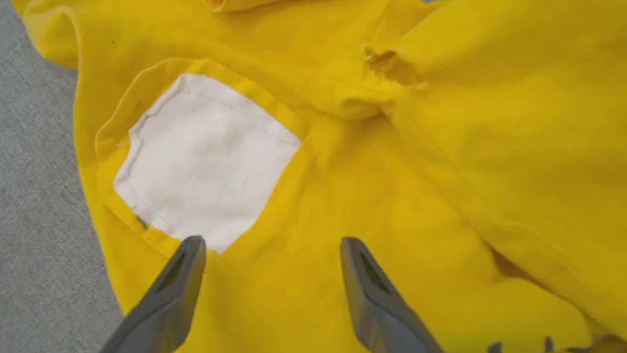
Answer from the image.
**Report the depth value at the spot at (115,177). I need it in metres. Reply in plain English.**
The distance from the camera to the spot at (115,177) is 0.117 metres.

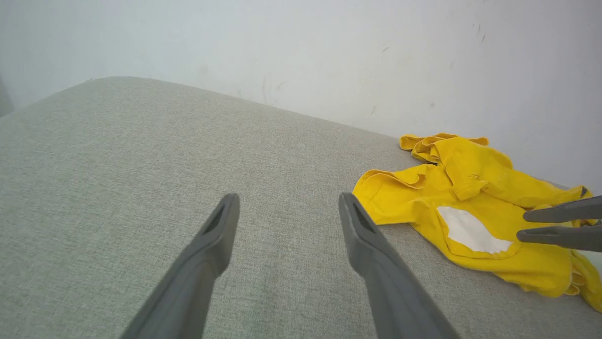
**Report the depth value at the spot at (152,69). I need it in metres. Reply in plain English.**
The distance from the camera to the spot at (152,69) is 0.566 metres.

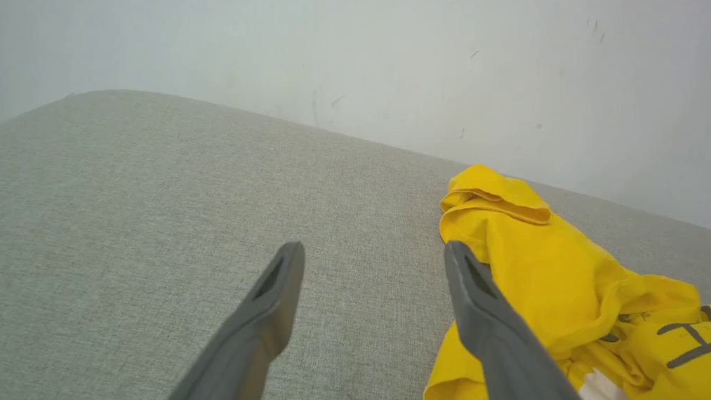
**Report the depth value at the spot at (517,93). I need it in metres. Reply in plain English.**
The distance from the camera to the spot at (517,93) is 0.547 metres.

